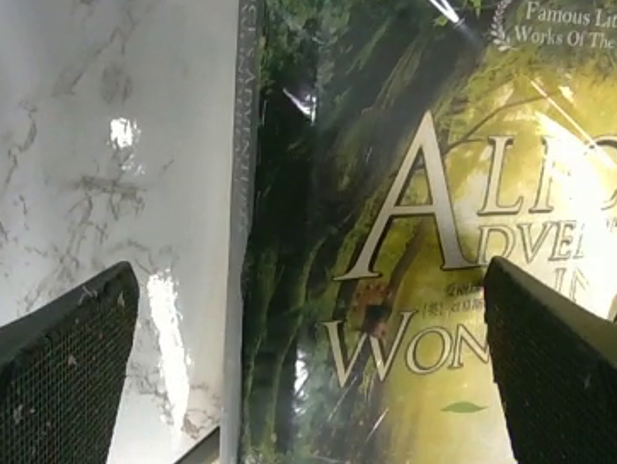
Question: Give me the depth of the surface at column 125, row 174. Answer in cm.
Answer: approx. 22.8 centimeters

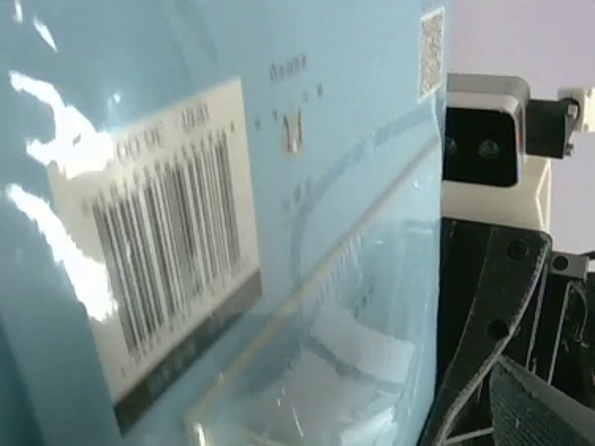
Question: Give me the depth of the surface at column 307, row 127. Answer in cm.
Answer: approx. 10.8 centimeters

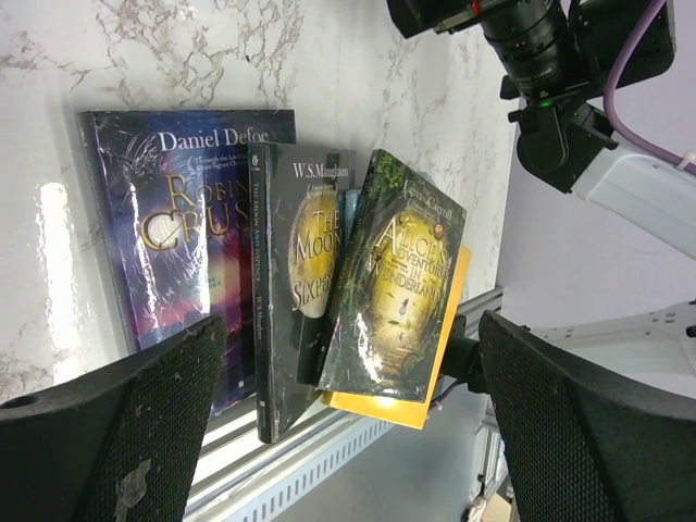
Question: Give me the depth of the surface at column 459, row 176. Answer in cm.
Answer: approx. 62.9 centimeters

